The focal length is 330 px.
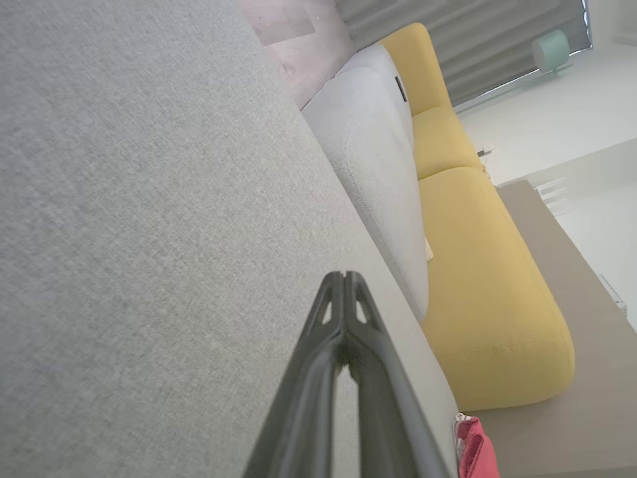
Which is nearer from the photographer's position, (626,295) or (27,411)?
(27,411)

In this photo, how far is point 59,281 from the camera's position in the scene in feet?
0.40

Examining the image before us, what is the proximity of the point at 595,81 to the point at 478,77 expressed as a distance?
113.1cm

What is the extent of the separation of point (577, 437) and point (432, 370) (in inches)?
23.51

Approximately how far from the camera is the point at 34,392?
10.8 cm

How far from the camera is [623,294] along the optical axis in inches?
48.41

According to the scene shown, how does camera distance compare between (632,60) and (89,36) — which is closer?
(89,36)

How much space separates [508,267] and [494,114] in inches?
91.86

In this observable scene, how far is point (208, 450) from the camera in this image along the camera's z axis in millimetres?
152

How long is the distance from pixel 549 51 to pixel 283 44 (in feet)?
8.00

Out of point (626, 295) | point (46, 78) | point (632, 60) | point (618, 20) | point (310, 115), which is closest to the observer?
point (46, 78)

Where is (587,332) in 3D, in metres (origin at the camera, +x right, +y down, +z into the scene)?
(0.859, 0.297, 0.944)

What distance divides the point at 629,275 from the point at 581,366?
0.73 meters

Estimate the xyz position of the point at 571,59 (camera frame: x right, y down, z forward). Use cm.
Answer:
(241.7, -172.9, 291.1)

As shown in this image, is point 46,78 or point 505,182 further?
point 505,182

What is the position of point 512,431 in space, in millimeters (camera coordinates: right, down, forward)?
(549, 548, 843)

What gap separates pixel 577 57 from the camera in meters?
2.89

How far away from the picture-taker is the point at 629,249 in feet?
4.51

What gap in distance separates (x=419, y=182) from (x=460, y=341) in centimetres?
104.4

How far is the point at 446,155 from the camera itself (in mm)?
1753

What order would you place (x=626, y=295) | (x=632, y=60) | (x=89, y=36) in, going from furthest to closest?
(x=632, y=60), (x=626, y=295), (x=89, y=36)

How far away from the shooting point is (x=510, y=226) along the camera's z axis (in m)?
1.14

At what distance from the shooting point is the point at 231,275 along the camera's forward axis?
0.635 ft
